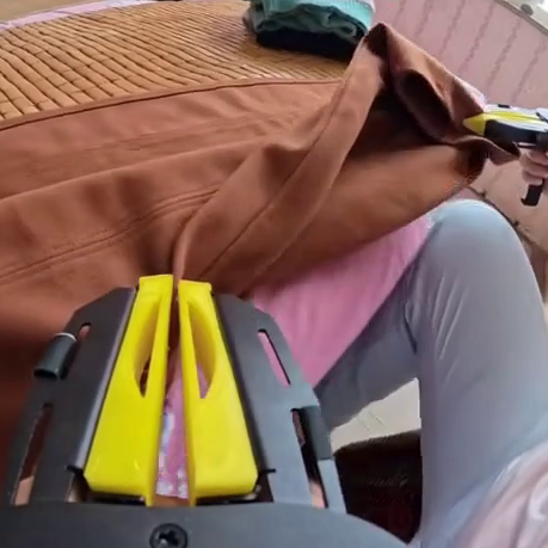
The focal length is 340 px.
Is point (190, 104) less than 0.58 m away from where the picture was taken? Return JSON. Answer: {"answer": true}
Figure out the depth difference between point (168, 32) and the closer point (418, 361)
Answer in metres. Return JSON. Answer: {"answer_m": 0.147}
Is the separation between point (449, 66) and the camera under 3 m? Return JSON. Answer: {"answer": true}
